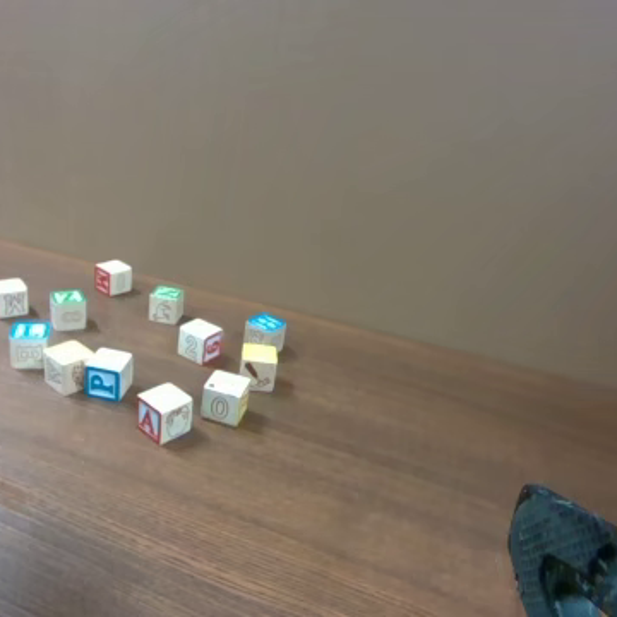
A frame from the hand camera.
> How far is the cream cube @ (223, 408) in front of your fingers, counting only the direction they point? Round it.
29 cm.
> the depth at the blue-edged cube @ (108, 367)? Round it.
43 cm.
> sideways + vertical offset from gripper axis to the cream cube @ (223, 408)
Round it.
2 cm to the left / 18 cm down.
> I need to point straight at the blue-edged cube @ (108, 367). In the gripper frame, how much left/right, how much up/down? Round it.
11 cm to the left / 15 cm down.
